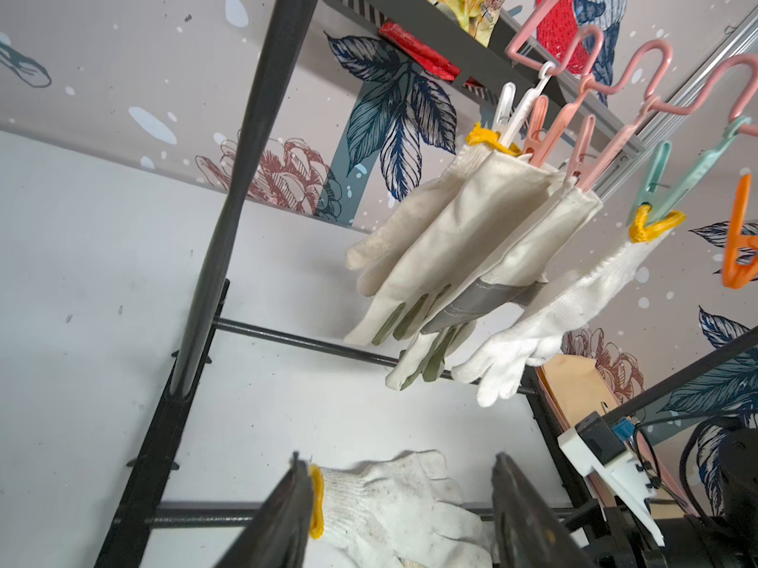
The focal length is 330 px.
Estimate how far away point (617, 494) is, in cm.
29.1
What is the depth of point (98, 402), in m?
0.29
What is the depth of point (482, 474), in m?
0.46
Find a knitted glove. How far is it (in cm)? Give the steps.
Location: (574, 298)
Edge pixels: (479, 385), (640, 242)
Size in pixels = √((640 − 479)² + (385 − 242)²) = 215 px
True size ≈ 16.2 cm
Distance from the camera = focal length × true size ÷ size in pixels = 330 × 16.2 ÷ 215 = 24.9 cm
